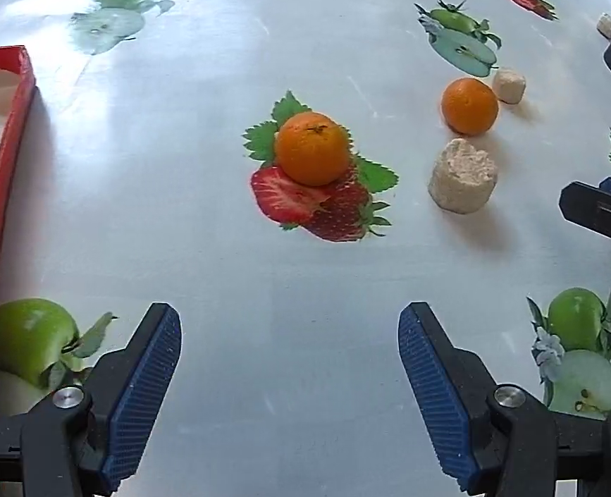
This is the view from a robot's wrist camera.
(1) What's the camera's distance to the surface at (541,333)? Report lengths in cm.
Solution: 19.5 cm.
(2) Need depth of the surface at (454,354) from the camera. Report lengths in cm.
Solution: 9.4 cm.
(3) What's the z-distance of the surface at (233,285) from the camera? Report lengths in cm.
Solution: 18.3 cm.
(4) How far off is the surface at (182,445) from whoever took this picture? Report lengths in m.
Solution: 0.149 m.
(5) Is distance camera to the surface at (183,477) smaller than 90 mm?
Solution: No.
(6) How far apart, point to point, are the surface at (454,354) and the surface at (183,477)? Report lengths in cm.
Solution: 11.2 cm.
